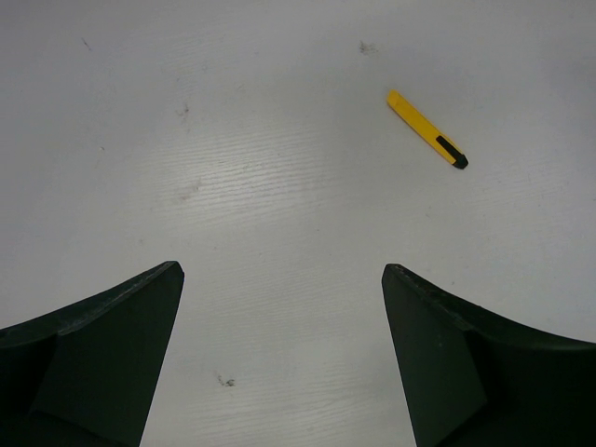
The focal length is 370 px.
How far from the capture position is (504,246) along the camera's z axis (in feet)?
1.117

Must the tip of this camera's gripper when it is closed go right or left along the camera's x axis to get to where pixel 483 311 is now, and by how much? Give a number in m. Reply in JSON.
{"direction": "right", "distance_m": 0.055}

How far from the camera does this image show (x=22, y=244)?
0.369 metres

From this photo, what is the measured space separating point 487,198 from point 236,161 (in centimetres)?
24.6

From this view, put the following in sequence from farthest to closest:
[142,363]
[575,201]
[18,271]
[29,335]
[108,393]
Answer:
[18,271]
[575,201]
[142,363]
[108,393]
[29,335]

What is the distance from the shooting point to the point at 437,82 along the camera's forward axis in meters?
0.355

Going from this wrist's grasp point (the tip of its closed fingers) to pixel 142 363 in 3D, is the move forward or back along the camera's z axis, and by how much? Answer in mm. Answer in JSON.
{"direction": "back", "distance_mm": 36}

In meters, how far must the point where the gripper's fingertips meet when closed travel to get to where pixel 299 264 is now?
0.203

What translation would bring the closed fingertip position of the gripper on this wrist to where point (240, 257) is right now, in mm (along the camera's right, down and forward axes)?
(-46, 10, 205)

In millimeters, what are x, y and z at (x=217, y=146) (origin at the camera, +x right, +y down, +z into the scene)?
(-77, -83, 364)

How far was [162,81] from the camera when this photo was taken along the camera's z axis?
1.222 ft

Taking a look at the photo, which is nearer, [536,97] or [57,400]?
[57,400]

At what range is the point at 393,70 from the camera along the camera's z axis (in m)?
0.359

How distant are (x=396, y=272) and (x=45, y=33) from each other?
1.492 ft

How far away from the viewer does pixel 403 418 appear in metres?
0.335

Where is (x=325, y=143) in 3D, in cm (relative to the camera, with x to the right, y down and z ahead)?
(3.1, -8.4, 35.8)

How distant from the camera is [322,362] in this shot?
1.125 feet

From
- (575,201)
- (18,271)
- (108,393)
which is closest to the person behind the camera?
(108,393)

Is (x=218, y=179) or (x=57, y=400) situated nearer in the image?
(x=57, y=400)

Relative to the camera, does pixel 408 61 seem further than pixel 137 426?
Yes

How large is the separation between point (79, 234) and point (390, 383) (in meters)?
0.339

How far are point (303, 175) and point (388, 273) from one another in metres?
0.226

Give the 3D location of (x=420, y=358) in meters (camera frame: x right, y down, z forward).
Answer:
(0.037, 0.038, 0.106)

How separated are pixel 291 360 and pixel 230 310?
76 millimetres

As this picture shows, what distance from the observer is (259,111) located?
1.195 ft

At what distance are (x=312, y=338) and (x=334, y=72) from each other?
10.33 inches

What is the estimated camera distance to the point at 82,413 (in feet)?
0.270
